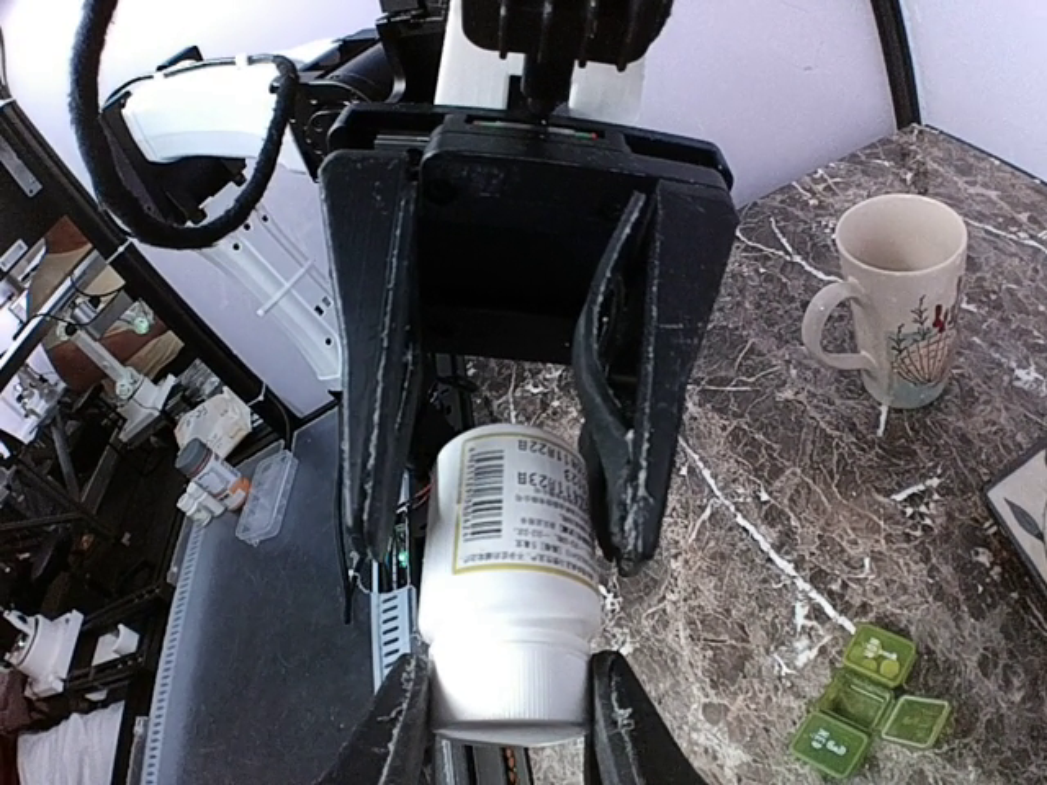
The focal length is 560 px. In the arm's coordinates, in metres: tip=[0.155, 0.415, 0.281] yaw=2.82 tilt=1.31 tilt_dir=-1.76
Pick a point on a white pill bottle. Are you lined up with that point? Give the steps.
White pill bottle: at (511, 589)
Spot straight below the gripper: (510, 678)
Offset right in the picture ≈ 0.009 m
Offset up in the picture ≈ 0.009 m
Picture right, in the arm's axes = (cos(yaw), sin(yaw)) = (cos(2.82), sin(2.82)) = (-0.949, 0.316)
Picture up, in the arm's axes = (-sin(yaw), cos(yaw)) = (-0.316, -0.949)
Move = offset right · picture right + offset up · picture up = 0.009 · (-0.949, 0.316) + 0.009 · (-0.316, -0.949) = (-0.011, -0.006) m
Target = tip + move = (0.155, 0.415) + (-0.011, -0.006) = (0.144, 0.409) m
Distance to move = √((-0.011)² + (-0.006)²) = 0.013 m
Lined up (within 0.02 m)? 0.013 < 0.02, so yes
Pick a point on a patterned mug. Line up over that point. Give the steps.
Patterned mug: at (900, 241)
Spot straight below the gripper: (510, 678)
Offset right in the picture ≈ 0.228 m
Offset up in the picture ≈ 0.273 m
Picture right, in the arm's axes = (cos(yaw), sin(yaw)) = (cos(2.82), sin(2.82)) = (-0.949, 0.316)
Picture up, in the arm's axes = (-sin(yaw), cos(yaw)) = (-0.316, -0.949)
Move = offset right · picture right + offset up · picture up = 0.228 · (-0.949, 0.316) + 0.273 · (-0.316, -0.949) = (-0.303, -0.187) m
Target = tip + move = (0.155, 0.415) + (-0.303, -0.187) = (-0.148, 0.228) m
Distance to move = √((-0.303)² + (-0.187)²) = 0.356 m
Lined up to begin with (within 0.02 m)? 0.356 ≥ 0.02, so no
